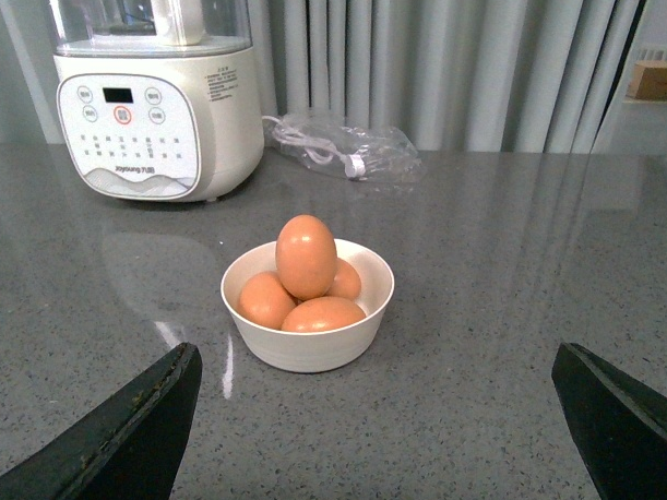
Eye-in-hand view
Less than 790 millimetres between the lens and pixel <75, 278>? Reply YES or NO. YES.
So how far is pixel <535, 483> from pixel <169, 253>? Around 355 millimetres.
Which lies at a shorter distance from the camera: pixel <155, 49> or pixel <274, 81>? Pixel <155, 49>.
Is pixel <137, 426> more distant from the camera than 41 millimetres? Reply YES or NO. YES.
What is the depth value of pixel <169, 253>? Around 426 millimetres.
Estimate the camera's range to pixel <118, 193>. Around 490 millimetres.
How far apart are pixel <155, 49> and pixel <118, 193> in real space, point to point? Around 162 millimetres.
